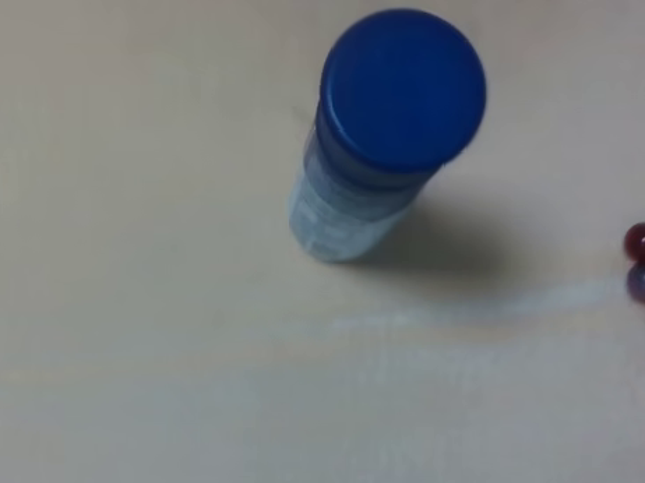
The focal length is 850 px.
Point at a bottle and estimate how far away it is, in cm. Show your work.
Location: (402, 80)
Endpoints: (321, 86), (427, 181)
Size in pixels = √((427 − 321)² + (181 − 86)²) = 142 px
Actual size ≈ 4.4 cm
Depth = focal length × actual size ÷ size in pixels = 850 × 4.4 ÷ 142 = 26.3 cm
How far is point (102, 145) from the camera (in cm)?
42.6
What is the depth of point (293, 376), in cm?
41.8
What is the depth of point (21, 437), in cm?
41.2
